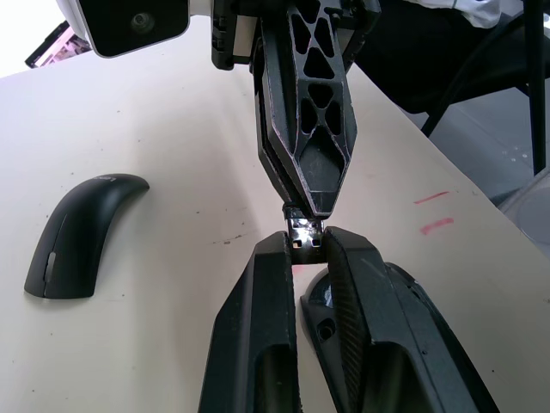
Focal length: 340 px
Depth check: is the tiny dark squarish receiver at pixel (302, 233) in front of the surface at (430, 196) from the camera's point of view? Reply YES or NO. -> YES
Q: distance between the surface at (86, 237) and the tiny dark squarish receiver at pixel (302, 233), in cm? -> 17.8 centimeters
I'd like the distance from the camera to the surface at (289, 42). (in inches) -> 4.4 inches
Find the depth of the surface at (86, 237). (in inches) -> 8.7 inches
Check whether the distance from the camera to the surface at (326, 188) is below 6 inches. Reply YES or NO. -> YES
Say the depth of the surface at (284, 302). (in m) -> 0.067 meters
